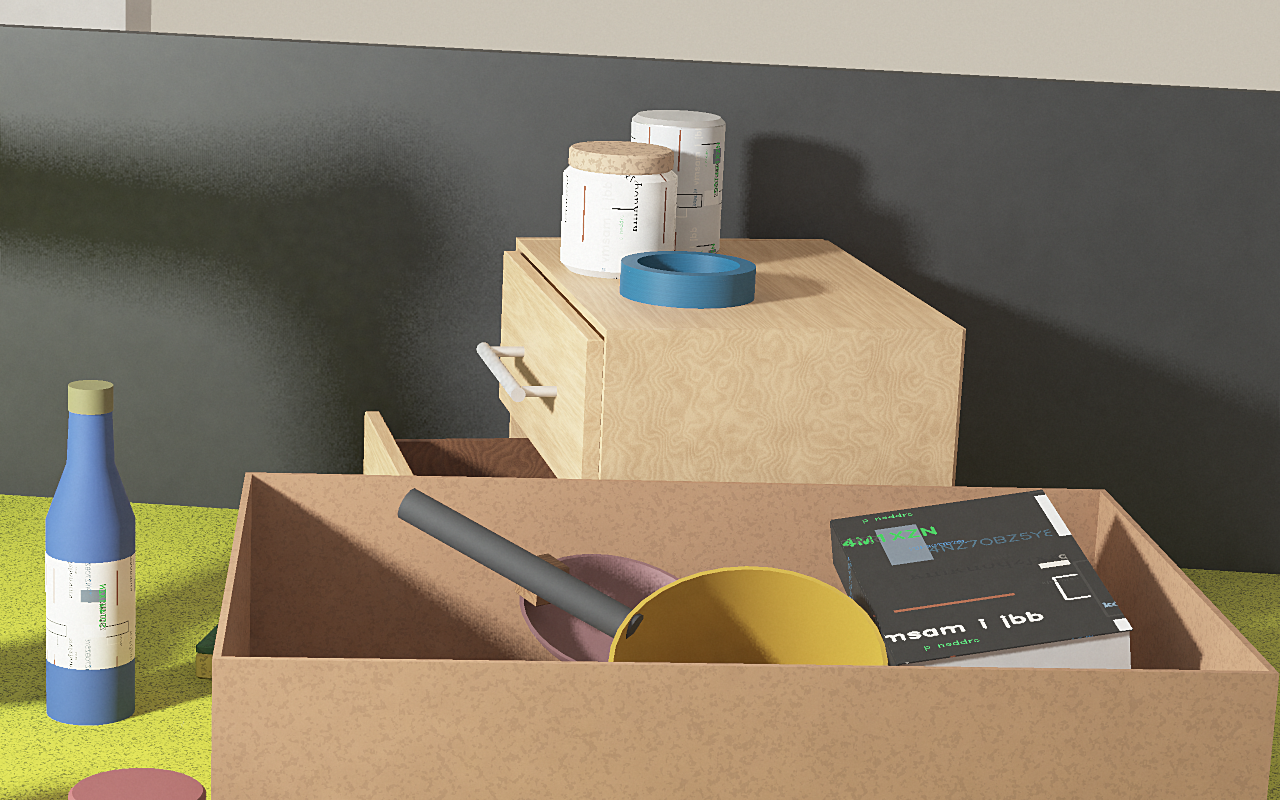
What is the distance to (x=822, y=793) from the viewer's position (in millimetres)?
1604

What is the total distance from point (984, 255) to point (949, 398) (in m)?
0.379

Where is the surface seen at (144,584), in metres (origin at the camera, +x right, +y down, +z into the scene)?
(-0.393, 0.146, 2.251)

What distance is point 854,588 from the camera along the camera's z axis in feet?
5.998

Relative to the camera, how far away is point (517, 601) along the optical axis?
6.482 ft

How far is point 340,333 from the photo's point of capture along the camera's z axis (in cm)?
243.5

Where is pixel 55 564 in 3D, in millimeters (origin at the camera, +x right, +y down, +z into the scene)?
(-394, 111, 1913)

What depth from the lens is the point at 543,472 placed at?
2332mm

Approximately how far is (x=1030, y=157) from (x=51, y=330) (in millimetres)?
850

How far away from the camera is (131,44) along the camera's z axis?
239.1cm

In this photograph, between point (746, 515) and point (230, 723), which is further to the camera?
point (746, 515)

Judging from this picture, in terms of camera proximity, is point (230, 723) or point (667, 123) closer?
point (230, 723)

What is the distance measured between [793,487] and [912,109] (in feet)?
1.644

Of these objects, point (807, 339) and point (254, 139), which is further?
point (254, 139)

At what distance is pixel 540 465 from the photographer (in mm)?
2330

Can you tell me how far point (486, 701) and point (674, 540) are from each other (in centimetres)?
42.2

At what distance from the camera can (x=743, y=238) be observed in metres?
2.391
